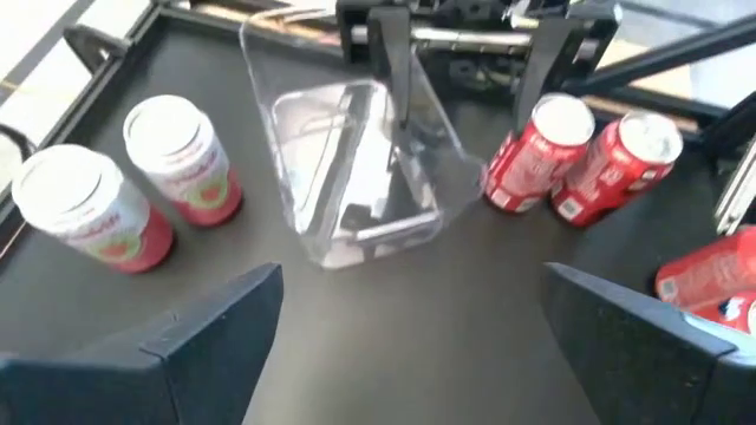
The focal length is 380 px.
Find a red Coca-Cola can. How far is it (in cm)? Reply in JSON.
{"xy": [534, 158], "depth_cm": 32.0}
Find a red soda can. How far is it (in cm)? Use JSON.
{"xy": [734, 313], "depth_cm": 28.5}
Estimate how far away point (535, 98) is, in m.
0.232
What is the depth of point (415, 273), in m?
0.375
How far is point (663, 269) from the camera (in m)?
0.377
